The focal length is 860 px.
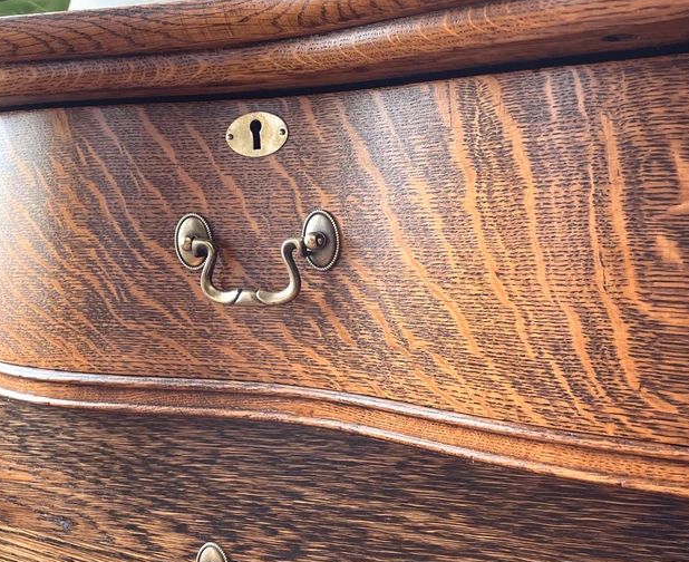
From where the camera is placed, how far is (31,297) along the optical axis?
0.54m

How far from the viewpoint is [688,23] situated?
0.33 meters

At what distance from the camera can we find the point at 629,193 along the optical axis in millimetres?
354

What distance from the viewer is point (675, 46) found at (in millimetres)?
349

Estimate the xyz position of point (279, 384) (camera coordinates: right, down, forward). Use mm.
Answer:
(-37, 58, 480)

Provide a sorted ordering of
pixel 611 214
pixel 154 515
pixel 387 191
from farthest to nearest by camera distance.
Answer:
1. pixel 154 515
2. pixel 387 191
3. pixel 611 214

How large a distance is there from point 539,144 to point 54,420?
369mm

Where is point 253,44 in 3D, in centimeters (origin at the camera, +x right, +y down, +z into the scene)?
(-5, -12, 44)

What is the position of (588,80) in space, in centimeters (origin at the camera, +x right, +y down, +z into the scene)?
(10, -8, 36)

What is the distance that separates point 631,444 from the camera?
0.36m

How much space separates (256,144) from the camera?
0.47 meters

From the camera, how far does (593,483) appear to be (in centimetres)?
37

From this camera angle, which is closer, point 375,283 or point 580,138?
point 580,138

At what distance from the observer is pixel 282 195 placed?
463mm

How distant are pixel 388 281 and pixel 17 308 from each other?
268 millimetres

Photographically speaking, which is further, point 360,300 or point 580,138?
point 360,300

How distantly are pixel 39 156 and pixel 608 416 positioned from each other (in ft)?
1.21

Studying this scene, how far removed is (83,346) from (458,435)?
247 millimetres

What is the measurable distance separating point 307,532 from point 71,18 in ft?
1.03

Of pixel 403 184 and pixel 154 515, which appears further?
pixel 154 515

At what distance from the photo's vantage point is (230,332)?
1.60 feet

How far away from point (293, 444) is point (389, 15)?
25 cm

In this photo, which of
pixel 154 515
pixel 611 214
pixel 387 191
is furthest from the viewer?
pixel 154 515
